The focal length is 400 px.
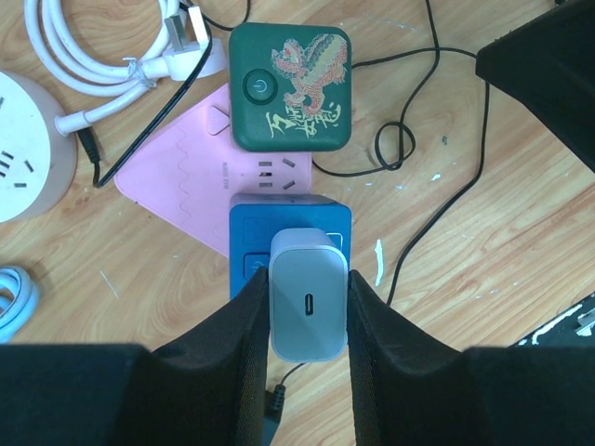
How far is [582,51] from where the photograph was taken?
12.8 cm

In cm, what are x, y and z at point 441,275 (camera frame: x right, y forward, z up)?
(10.4, 28.4, -3.8)

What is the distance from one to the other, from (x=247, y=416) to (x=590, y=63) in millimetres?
149

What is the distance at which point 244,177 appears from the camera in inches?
9.57

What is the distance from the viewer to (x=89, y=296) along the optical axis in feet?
0.974

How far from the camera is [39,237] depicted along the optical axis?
29.2 centimetres

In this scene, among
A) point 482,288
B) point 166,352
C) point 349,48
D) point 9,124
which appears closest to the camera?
point 166,352

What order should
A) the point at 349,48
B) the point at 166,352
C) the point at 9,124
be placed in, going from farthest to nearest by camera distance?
the point at 9,124 > the point at 349,48 > the point at 166,352

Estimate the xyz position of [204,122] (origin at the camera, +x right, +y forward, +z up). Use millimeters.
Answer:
(-54, 235, 58)

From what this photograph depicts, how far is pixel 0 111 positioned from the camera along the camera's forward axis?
25.1 cm

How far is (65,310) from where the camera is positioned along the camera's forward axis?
0.982 feet

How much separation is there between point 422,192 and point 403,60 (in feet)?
0.292

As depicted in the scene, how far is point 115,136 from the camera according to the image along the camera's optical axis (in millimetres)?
279

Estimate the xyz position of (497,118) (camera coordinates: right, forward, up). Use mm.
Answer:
(136, 267, 71)

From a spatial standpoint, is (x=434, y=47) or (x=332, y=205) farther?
(x=434, y=47)

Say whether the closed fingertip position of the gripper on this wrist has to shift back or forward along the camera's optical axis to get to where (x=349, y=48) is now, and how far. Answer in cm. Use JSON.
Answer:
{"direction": "forward", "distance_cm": 3.6}

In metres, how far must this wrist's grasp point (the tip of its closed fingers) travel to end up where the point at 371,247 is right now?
0.142

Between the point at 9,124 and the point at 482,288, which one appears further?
the point at 482,288

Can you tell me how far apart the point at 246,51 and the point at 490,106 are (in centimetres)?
17.7

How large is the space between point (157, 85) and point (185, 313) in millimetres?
160

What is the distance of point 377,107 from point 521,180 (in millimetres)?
112

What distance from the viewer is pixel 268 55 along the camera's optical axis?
0.585 feet

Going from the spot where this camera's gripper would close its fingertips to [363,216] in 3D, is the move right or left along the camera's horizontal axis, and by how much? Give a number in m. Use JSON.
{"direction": "right", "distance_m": 0.041}

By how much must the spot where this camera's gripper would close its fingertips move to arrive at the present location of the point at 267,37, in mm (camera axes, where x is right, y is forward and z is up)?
(-19, 28, 102)

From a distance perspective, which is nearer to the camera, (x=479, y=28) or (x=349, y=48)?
(x=349, y=48)

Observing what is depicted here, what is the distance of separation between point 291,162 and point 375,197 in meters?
0.069

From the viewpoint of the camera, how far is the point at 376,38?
263 mm
